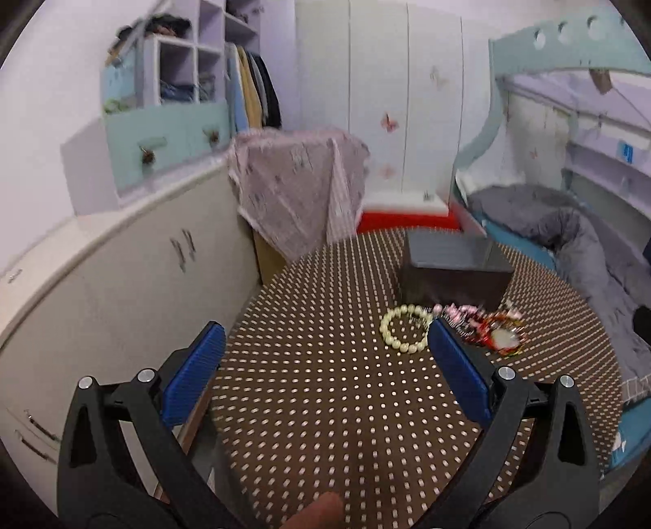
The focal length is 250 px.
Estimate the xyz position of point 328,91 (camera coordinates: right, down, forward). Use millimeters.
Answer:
(13, -1068, 1433)

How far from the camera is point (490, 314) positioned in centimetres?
27.2

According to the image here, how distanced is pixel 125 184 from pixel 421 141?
1.687 meters

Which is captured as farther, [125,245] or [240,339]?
[125,245]

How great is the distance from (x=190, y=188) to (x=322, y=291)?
668 millimetres

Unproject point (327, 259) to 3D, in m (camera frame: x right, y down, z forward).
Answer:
(0.001, 0.012, 0.412)

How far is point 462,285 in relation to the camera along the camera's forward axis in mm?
271

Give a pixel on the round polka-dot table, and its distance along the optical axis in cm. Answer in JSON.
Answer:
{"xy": [326, 407], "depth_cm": 19.4}

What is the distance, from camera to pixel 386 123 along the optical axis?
1.505 meters

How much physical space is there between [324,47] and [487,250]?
5.521 feet

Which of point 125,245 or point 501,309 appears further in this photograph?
point 125,245

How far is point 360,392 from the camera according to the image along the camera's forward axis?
8.17 inches

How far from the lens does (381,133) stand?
5.073 feet

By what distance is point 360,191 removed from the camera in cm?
147.1

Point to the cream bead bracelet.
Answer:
[403, 328]

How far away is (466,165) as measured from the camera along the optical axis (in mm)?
1520

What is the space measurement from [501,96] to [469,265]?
1.809 meters

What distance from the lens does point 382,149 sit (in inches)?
63.14
